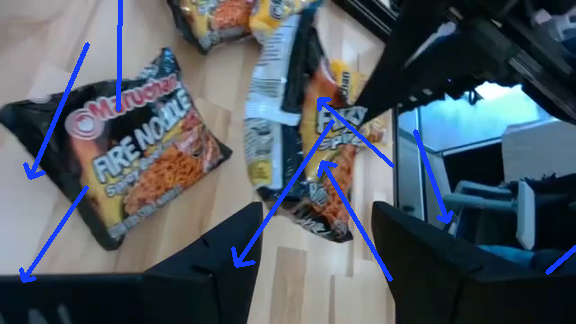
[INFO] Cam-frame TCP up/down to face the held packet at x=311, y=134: up
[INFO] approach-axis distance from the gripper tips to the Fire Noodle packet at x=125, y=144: 123 millimeters
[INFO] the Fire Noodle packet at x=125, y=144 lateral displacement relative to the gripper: 141 millimeters left
